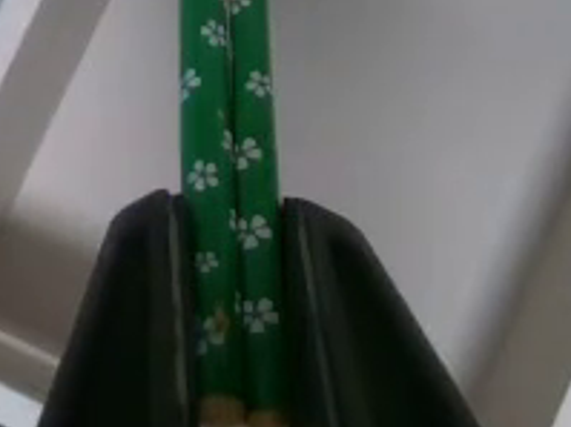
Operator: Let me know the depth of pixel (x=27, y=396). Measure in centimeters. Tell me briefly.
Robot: Depth: 41.2 cm.
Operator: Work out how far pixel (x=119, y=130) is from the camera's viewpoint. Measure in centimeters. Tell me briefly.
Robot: 59.0 cm from the camera.
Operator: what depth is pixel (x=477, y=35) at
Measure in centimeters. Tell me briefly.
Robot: About 61.3 cm from the camera.
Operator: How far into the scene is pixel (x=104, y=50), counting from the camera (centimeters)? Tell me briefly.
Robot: Maybe 59.2 cm.
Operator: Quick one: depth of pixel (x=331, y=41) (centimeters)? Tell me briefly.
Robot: Roughly 60.6 cm.
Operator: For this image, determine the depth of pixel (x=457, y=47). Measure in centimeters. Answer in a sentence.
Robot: I'd estimate 61.1 cm.
